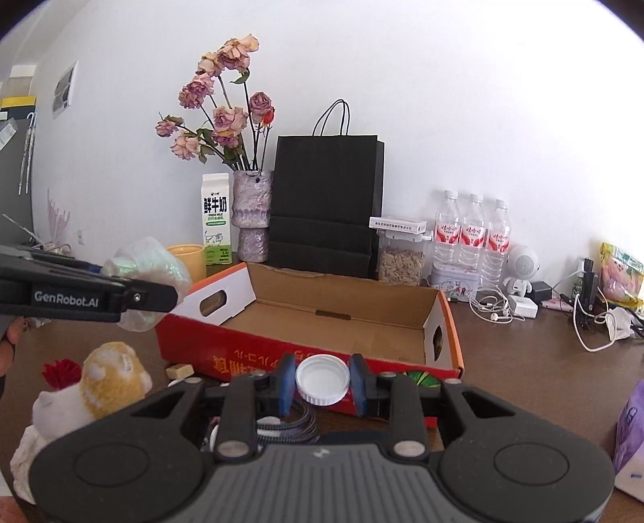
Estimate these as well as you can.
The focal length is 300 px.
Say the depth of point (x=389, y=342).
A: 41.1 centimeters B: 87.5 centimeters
A
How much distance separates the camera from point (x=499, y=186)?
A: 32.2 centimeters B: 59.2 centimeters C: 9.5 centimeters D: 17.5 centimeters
B
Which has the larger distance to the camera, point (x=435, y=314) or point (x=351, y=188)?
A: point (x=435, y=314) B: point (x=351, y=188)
B
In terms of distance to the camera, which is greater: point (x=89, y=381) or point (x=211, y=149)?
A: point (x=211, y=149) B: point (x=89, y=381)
A
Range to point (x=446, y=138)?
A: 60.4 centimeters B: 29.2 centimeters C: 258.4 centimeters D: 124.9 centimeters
A
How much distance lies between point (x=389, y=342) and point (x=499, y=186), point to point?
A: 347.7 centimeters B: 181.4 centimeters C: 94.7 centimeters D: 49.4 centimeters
D
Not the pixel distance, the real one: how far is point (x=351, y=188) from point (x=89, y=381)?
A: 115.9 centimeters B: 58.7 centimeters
B
